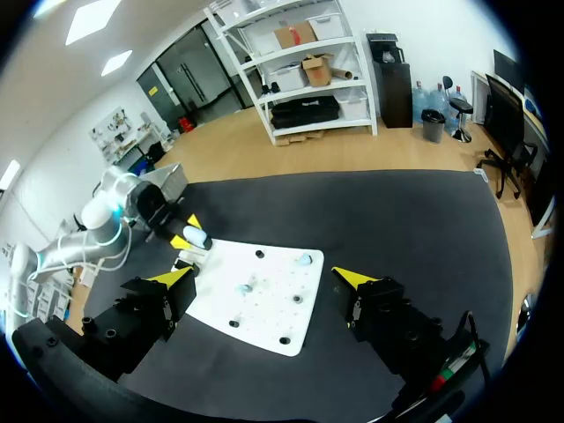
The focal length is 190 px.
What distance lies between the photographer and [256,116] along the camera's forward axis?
304.9 cm

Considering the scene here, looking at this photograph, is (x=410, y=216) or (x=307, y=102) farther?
(x=307, y=102)

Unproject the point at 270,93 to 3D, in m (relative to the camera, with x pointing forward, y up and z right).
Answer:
(1.661, 1.144, -0.001)

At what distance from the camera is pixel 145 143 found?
3899 millimetres

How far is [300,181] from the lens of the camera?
39.7 centimetres

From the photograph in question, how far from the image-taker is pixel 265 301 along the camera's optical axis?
0.812 feet

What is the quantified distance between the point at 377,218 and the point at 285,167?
5.001 ft

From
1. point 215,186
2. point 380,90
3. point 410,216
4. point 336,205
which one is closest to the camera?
point 410,216

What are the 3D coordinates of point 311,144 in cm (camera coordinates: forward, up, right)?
(184.3, 63.6, 43.0)

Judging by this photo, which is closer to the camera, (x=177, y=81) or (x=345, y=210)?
(x=345, y=210)

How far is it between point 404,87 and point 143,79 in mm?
5961

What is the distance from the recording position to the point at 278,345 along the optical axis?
19.6cm

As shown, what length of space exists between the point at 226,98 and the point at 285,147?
269.3 centimetres

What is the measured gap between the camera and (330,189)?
0.351 metres

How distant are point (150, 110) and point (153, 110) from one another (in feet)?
0.387

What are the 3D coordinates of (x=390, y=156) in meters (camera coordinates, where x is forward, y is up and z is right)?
(1.318, 0.425, 1.032)

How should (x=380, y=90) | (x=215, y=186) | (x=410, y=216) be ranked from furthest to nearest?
(x=380, y=90)
(x=215, y=186)
(x=410, y=216)

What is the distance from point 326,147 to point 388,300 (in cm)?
183.1

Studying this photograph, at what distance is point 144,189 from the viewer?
30.0cm

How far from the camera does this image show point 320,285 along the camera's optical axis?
24.0 centimetres

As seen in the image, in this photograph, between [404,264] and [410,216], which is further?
[410,216]

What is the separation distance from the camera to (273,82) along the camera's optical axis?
1597 millimetres

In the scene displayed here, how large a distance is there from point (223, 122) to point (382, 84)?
3196mm
